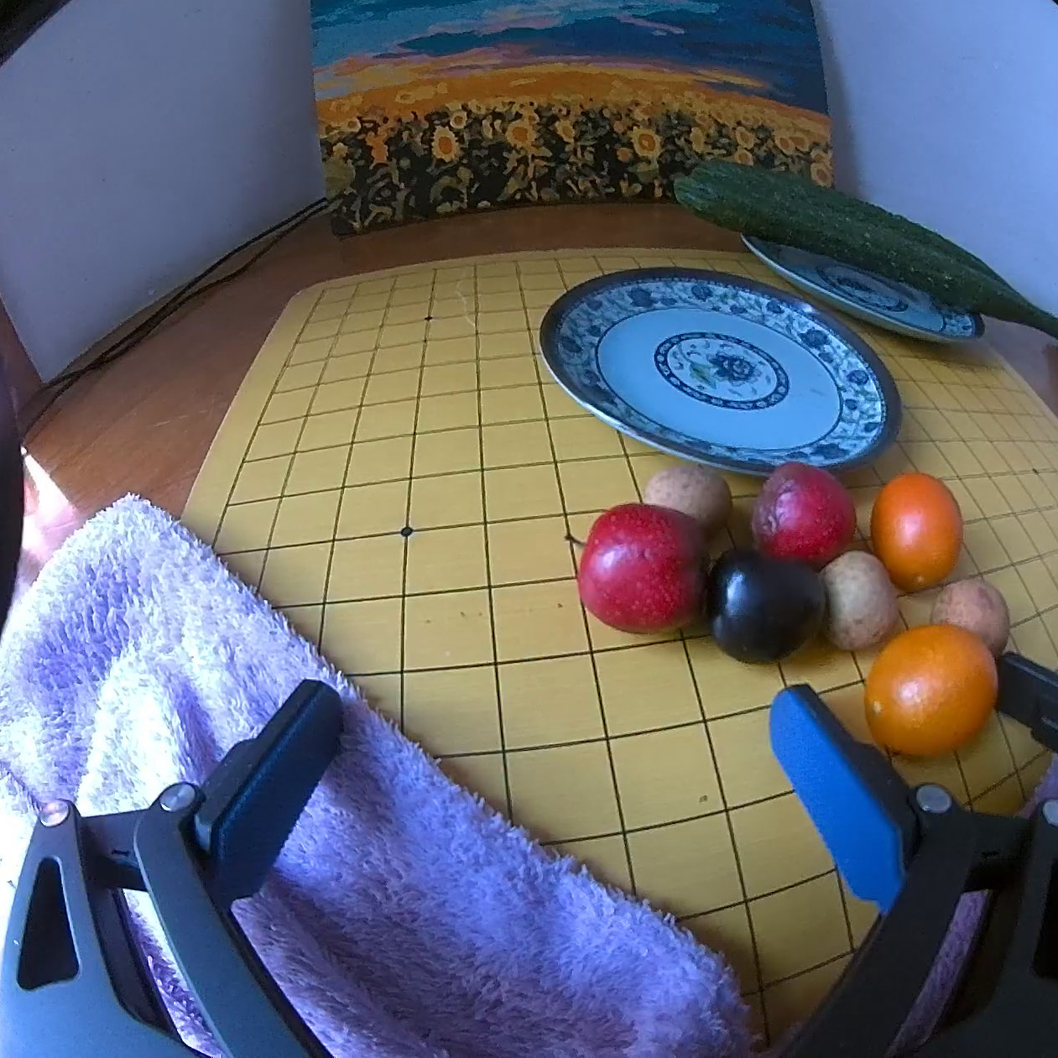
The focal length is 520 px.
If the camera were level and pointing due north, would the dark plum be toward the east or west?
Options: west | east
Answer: east
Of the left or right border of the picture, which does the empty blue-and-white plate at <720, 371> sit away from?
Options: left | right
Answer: left
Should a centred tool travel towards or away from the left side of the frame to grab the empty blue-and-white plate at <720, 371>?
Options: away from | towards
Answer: away from
